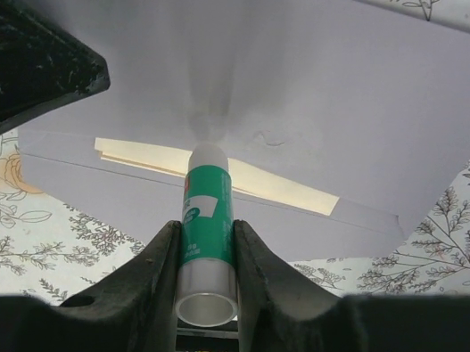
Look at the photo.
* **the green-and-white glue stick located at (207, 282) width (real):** 1.7 cm
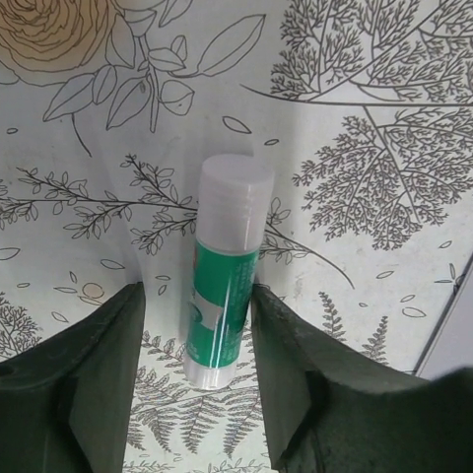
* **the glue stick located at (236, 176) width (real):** 1.8 cm
